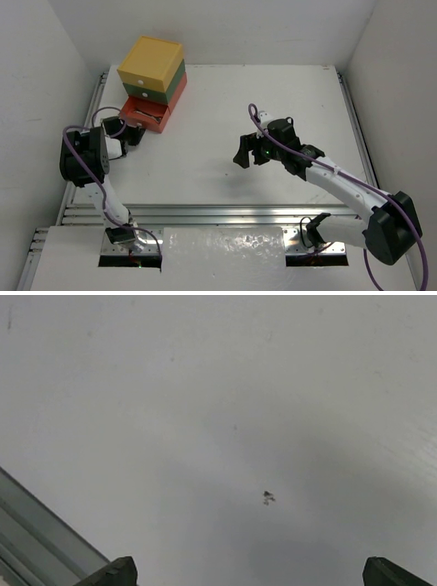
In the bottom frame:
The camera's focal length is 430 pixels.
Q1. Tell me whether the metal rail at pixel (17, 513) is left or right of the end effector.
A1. left

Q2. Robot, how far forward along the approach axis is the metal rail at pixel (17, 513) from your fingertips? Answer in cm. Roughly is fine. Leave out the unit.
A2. 18

